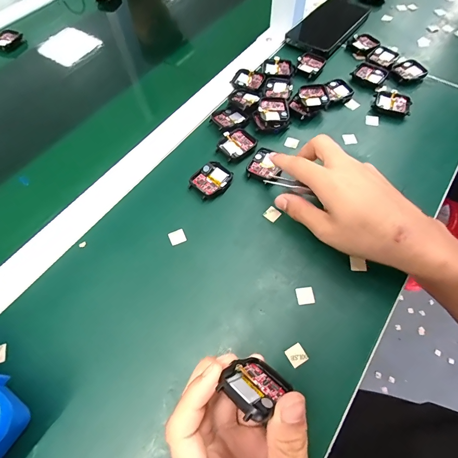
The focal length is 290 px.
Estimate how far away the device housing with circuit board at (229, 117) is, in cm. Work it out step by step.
Endpoints: (210, 122), (244, 113)
Actual size ~ 4.6 cm
Size in the image = sqrt((244 - 210)**2 + (122 - 113)**2) = 35 px
Depth = focal length * actual size / size in the image = 290 * 4.6 / 35 = 38.1 cm
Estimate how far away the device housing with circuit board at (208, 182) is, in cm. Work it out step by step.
Endpoints: (227, 169), (203, 199)
Actual size ~ 4.4 cm
Size in the image = sqrt((227 - 203)**2 + (199 - 169)**2) = 38 px
Depth = focal length * actual size / size in the image = 290 * 4.4 / 38 = 33.6 cm
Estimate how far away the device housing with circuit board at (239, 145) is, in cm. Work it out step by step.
Endpoints: (251, 135), (228, 161)
Actual size ~ 4.3 cm
Size in the image = sqrt((251 - 228)**2 + (161 - 135)**2) = 35 px
Depth = focal length * actual size / size in the image = 290 * 4.3 / 35 = 35.6 cm
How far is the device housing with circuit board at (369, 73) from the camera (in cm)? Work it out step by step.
Endpoints: (354, 69), (384, 81)
Actual size ~ 4.7 cm
Size in the image = sqrt((384 - 354)**2 + (81 - 69)**2) = 32 px
Depth = focal length * actual size / size in the image = 290 * 4.7 / 32 = 42.6 cm
